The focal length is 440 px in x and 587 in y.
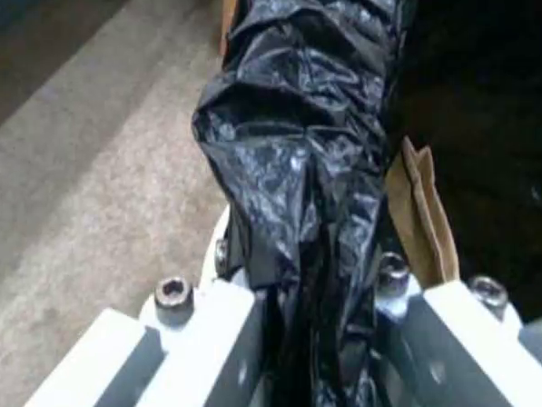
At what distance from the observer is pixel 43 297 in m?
0.498

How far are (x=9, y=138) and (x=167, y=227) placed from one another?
0.864 feet

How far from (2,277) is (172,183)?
0.223m

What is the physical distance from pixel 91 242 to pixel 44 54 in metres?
0.344

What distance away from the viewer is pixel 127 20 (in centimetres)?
82.8

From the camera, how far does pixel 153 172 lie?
0.626 metres

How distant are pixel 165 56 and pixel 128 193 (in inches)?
10.33

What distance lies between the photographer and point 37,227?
0.546 meters

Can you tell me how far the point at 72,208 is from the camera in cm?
57.1

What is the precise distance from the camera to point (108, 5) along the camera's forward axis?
2.782ft

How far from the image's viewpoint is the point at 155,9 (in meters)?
0.866

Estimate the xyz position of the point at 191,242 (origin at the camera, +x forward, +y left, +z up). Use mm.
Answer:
(570, 103, -36)

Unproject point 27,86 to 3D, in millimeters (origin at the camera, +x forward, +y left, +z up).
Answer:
(688, 391, 140)

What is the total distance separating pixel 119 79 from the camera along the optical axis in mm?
728

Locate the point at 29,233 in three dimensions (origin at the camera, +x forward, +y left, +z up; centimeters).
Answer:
(54.1, 30.0, -2.7)

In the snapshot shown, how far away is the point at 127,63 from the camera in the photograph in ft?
2.481
